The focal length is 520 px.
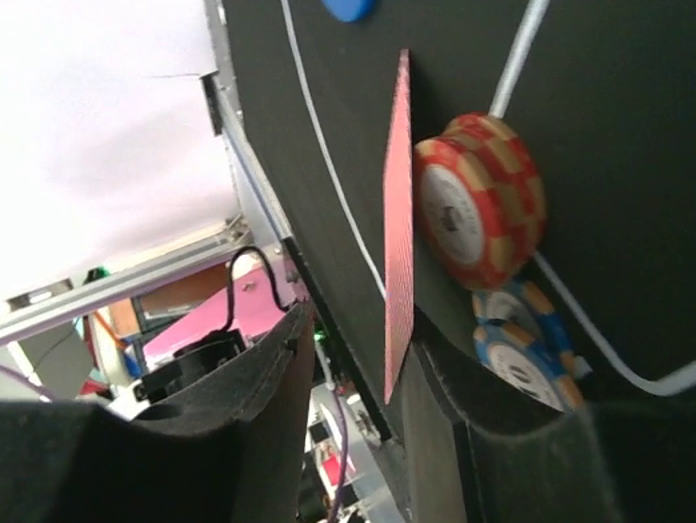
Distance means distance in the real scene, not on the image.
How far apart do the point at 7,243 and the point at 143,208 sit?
6.26 inches

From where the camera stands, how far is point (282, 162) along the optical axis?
37.1 centimetres

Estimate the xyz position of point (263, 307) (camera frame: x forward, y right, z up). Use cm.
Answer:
(73.3, -11.7, -6.3)

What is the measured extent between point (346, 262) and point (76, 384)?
3.199 ft

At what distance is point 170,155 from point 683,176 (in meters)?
0.621

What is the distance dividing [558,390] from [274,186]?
34.9 centimetres

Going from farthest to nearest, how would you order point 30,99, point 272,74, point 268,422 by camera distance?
point 30,99, point 272,74, point 268,422

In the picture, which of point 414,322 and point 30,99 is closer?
point 414,322

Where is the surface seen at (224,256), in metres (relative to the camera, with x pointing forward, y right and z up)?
(0.792, -0.185, 0.008)

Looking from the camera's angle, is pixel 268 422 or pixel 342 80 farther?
pixel 342 80

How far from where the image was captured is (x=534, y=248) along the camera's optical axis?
0.413ft

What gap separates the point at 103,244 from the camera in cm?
71.5

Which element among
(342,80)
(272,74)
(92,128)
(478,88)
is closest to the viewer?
(478,88)

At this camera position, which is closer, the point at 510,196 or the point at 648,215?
the point at 648,215

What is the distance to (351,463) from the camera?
2.406 feet

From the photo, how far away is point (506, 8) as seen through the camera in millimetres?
106

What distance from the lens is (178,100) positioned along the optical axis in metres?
0.567

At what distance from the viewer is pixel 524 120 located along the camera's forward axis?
0.114 m

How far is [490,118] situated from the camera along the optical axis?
124 mm

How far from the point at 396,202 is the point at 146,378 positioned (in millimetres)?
340

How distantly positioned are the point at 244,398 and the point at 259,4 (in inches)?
9.94

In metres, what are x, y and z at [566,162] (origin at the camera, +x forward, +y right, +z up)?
(0.107, 0.046, 0.021)

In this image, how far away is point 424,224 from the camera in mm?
146
